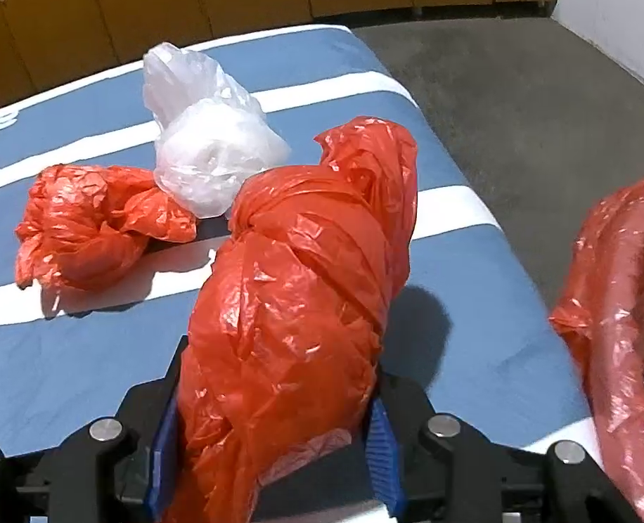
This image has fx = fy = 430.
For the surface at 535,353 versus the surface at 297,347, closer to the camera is the surface at 297,347.
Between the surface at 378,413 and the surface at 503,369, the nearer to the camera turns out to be the surface at 378,413.
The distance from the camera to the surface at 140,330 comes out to eighteen centimetres.
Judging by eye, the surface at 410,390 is nine centimetres from the camera.
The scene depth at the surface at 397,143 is eleven centimetres.
